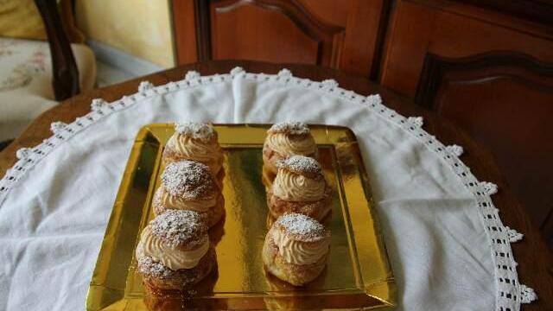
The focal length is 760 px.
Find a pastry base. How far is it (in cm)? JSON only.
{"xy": [181, 276], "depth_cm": 62.2}
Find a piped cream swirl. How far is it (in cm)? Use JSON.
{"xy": [169, 251], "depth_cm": 62.0}
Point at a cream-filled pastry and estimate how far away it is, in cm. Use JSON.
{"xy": [174, 250], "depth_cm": 61.8}
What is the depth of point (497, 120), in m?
0.93
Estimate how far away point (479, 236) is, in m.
0.68
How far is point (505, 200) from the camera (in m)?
0.72
